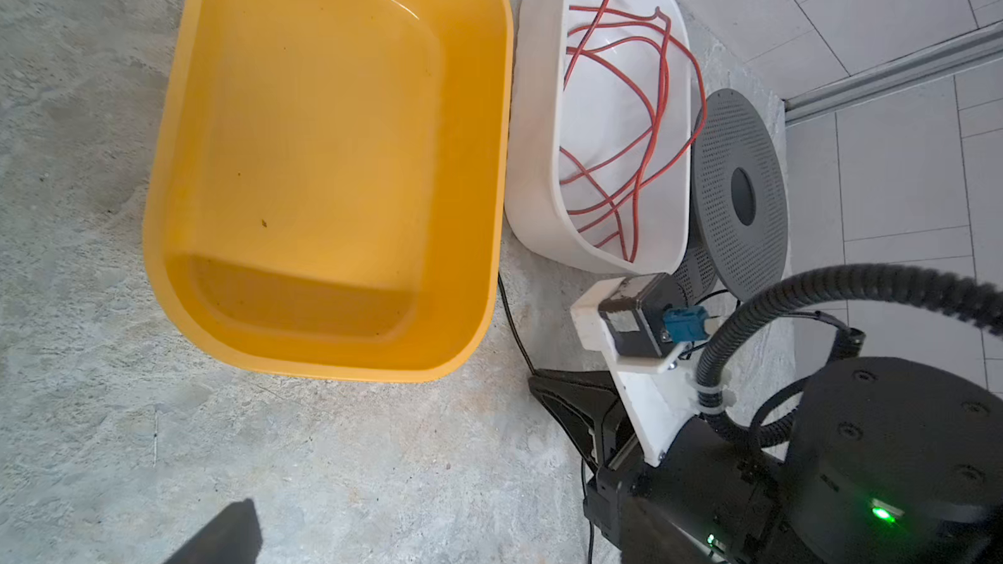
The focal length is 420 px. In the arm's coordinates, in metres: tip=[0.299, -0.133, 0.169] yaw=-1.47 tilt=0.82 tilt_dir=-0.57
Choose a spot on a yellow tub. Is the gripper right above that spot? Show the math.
Yellow tub: at (312, 104)
Going straight down, the gripper lands at: (267, 421)
Offset right in the image ≈ 0.014 m
Offset up in the image ≈ 0.167 m
Image right, in the arm's axes = (cos(yaw), sin(yaw)) = (cos(-1.47), sin(-1.47)) = (0.101, -0.995)
Image up, in the arm's axes = (-sin(yaw), cos(yaw)) = (0.995, 0.101)
Move = offset right · image right + offset up · image up = 0.014 · (0.101, -0.995) + 0.167 · (0.995, 0.101) = (0.168, 0.003) m
Goal = tip + move = (0.299, -0.133) + (0.168, 0.003) = (0.467, -0.130) m
Length of the move = √(0.168² + 0.003²) = 0.168 m
Lined up (within 0.02 m)? 0.168 ≥ 0.02, so no
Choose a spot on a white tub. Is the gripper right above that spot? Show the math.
White tub: at (536, 171)
Going straight down, the gripper lands at: (267, 421)
Offset right in the image ≈ 0.152 m
Offset up in the image ≈ 0.144 m
Image right, in the arm's axes = (cos(yaw), sin(yaw)) = (cos(-1.47), sin(-1.47)) = (0.101, -0.995)
Image up, in the arm's axes = (-sin(yaw), cos(yaw)) = (0.995, 0.101)
Move = offset right · image right + offset up · image up = 0.152 · (0.101, -0.995) + 0.144 · (0.995, 0.101) = (0.159, -0.137) m
Goal = tip + move = (0.299, -0.133) + (0.159, -0.137) = (0.458, -0.270) m
Length of the move = √(0.159² + (-0.137)²) = 0.210 m
Lined up (within 0.02 m)? 0.210 ≥ 0.02, so no
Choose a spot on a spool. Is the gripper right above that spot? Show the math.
Spool: at (733, 256)
Going straight down, the gripper lands at: (267, 421)
Offset right in the image ≈ 0.388 m
Offset up in the image ≈ 0.111 m
Image right, in the arm's axes = (cos(yaw), sin(yaw)) = (cos(-1.47), sin(-1.47)) = (0.101, -0.995)
Image up, in the arm's axes = (-sin(yaw), cos(yaw)) = (0.995, 0.101)
Move = offset right · image right + offset up · image up = 0.388 · (0.101, -0.995) + 0.111 · (0.995, 0.101) = (0.150, -0.375) m
Goal = tip + move = (0.299, -0.133) + (0.150, -0.375) = (0.449, -0.508) m
Length of the move = √(0.150² + (-0.375)²) = 0.404 m
Lined up (within 0.02 m)? 0.404 ≥ 0.02, so no
